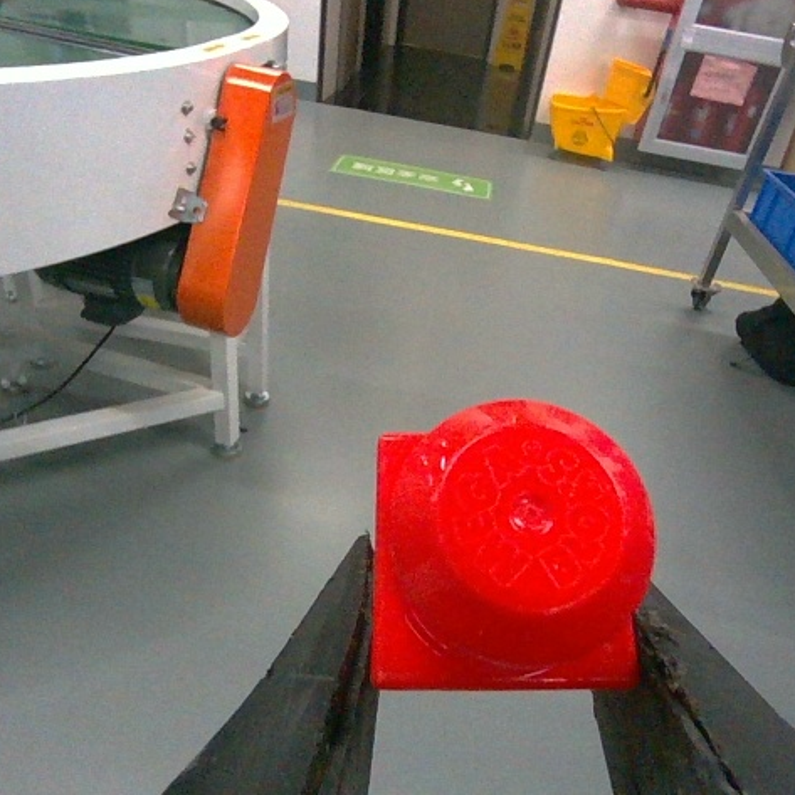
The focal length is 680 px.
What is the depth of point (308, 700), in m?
0.066
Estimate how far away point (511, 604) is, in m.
0.068
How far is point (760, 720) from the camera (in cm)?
6.7
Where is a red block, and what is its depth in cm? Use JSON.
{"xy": [515, 538], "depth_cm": 7.0}
